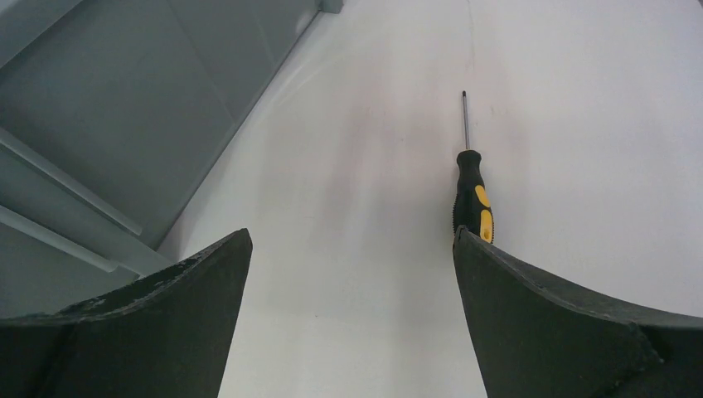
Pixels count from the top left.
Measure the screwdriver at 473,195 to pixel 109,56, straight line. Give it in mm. approx. 224 mm
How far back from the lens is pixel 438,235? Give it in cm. approx. 24.9 cm
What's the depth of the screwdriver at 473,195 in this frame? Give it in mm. approx. 240 mm
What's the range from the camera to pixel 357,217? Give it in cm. approx. 26.2 cm
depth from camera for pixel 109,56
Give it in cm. approx. 17.9 cm
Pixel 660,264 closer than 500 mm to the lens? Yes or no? yes
